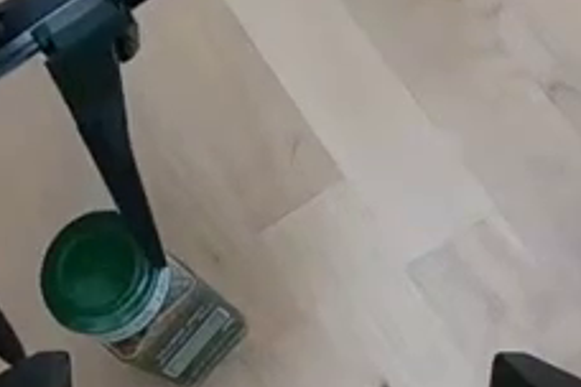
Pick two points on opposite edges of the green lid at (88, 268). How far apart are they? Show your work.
Actual size ~ 4.4 cm
Edge pixels: (61, 234), (137, 329)
Apparent size = sqrt((137 - 61)**2 + (329 - 234)**2) = 122 px
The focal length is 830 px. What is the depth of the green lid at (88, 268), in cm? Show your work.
Depth = focal length * actual size / apparent size = 830 * 4.4 / 122 = 29.9 cm
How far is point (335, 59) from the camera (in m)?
0.401
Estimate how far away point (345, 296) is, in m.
0.365
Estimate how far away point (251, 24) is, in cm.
42.1
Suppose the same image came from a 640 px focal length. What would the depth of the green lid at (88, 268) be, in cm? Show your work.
Depth = focal length * actual size / apparent size = 640 * 4.4 / 122 = 23.1 cm
